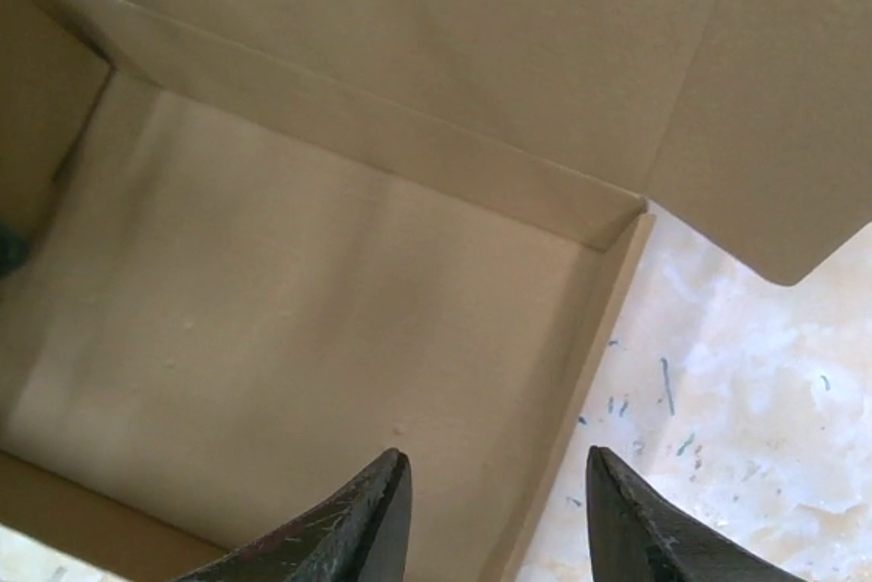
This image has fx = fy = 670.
Work out how far left or right the box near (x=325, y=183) is from the claw. Report lengths in metres. Leave out the unit. Positive means right. -> -0.081
What advance is still needed to bring the fingertips level with the box, in metres? Leave out the unit. -> 0.175
